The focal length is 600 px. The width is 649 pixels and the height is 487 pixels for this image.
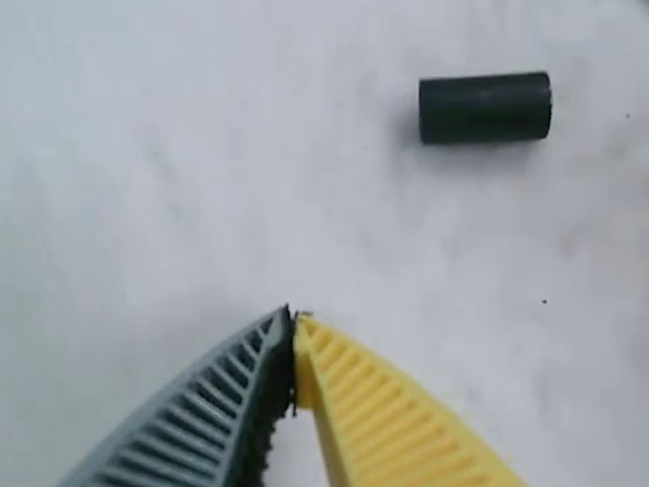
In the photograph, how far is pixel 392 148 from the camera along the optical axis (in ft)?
0.560

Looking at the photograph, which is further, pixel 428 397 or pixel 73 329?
pixel 73 329

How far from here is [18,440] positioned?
0.553ft

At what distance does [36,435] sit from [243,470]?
101mm

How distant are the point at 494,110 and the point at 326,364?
8.2 centimetres

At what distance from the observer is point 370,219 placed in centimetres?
16.6

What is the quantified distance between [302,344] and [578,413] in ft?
0.232

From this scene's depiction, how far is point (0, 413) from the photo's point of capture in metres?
0.172

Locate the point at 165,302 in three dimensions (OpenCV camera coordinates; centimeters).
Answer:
(-4.4, 1.6, 17.1)

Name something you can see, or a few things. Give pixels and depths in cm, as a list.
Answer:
- table (67, 106): 19.8 cm

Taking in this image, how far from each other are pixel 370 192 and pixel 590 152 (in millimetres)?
59

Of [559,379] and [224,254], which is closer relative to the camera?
[559,379]

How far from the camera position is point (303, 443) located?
152mm

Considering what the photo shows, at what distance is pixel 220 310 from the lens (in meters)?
0.167

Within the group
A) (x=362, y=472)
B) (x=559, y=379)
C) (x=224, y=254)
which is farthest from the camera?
(x=224, y=254)

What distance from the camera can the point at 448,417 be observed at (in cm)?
9.7

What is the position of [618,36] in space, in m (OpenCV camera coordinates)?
(0.082, -0.058, 0.167)

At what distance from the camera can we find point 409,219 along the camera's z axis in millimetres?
164
